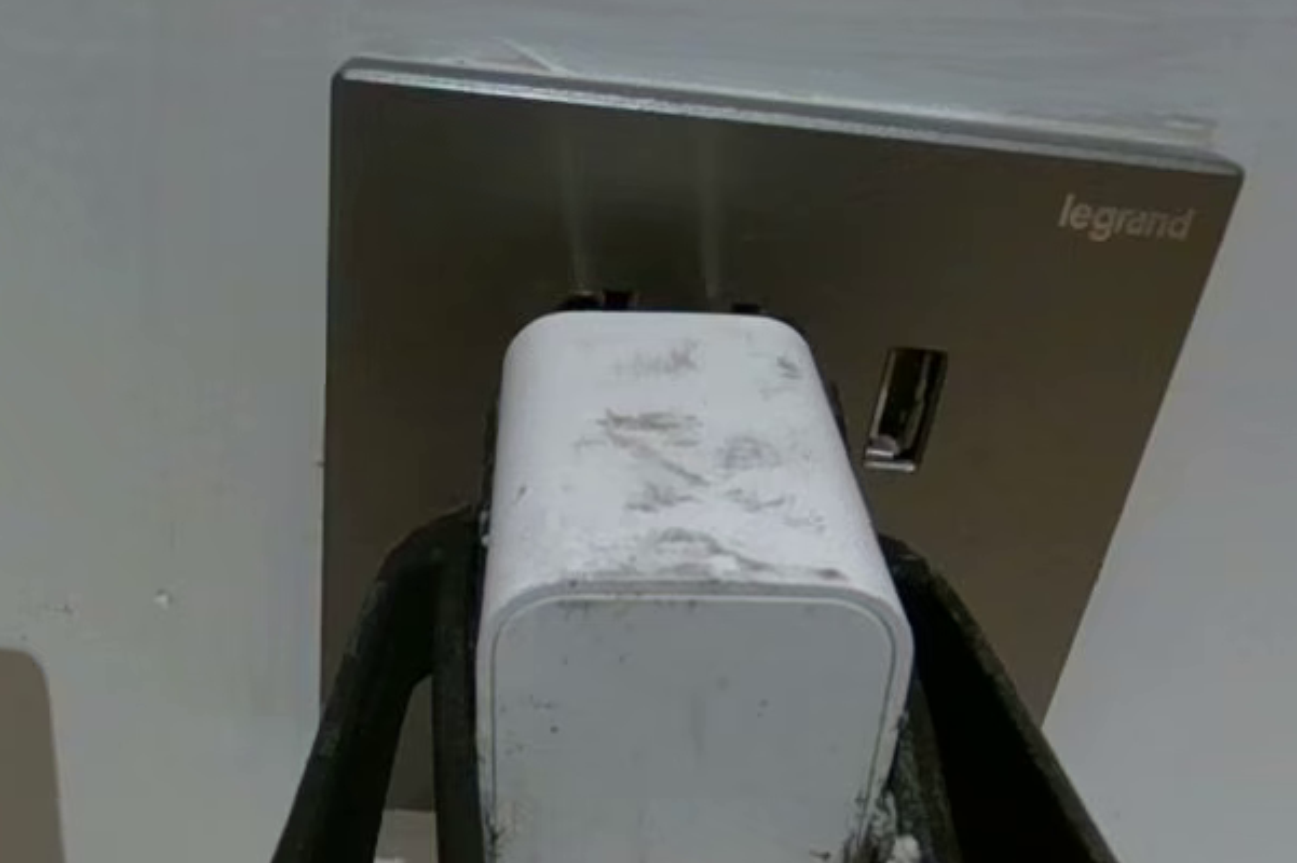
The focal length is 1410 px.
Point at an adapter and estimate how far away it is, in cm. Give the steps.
Pixel: (689, 738)
Endpoints: (478, 721), (900, 721)
Apparent span = 900 - 478 = 422 px
True span: about 3.0 cm
Depth = focal length * true span / apparent span = 1410 * 3.0 / 422 = 10.0 cm
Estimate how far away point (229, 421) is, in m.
0.159
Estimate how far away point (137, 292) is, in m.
0.151
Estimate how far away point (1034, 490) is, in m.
0.153
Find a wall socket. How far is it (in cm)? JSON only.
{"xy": [1049, 393], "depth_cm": 14.7}
